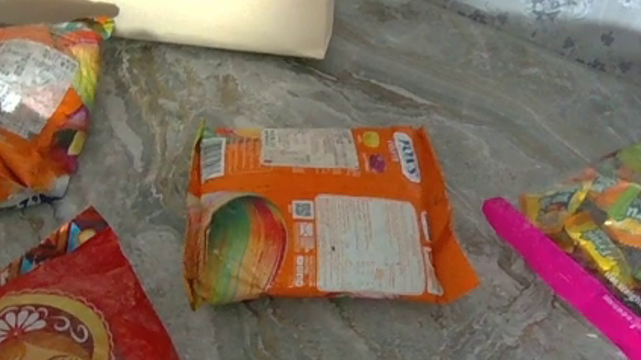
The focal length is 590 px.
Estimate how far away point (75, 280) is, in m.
0.282
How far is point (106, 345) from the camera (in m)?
0.264
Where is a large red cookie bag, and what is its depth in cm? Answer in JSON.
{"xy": [68, 304], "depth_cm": 27.1}
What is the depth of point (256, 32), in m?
0.420
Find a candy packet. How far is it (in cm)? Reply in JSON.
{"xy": [297, 212], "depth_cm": 33.2}
